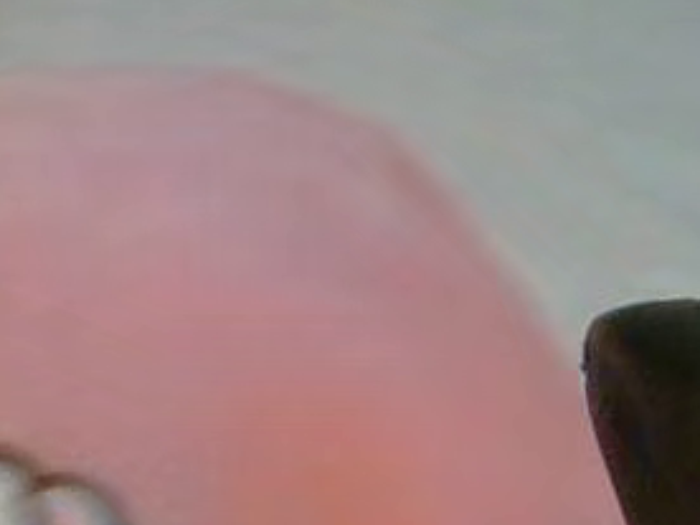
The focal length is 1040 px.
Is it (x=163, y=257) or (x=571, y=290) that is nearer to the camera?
(x=163, y=257)

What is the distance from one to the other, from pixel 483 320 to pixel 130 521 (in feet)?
0.391

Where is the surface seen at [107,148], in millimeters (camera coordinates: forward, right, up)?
(281, -67, 32)

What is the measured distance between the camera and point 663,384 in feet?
0.305

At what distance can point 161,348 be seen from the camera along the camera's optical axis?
0.202 meters

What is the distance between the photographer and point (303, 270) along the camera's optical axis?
24.1 cm

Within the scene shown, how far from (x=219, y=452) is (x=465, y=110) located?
1.812ft

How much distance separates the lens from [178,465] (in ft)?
0.578

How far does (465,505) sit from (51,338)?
0.274 ft

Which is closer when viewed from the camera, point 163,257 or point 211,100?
point 163,257

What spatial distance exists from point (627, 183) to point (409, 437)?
1.503ft

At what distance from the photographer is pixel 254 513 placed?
0.172 meters

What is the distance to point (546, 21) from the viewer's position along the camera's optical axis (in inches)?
35.13

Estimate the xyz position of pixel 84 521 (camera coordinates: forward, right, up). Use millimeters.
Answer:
(162, -42, -41)

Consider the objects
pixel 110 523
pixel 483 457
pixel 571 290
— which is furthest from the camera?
pixel 571 290

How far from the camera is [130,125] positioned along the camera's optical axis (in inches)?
11.80

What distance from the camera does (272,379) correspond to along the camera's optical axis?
0.202 meters

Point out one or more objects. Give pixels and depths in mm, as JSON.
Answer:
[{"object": "pink pillow", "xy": [173, 376], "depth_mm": 195}]
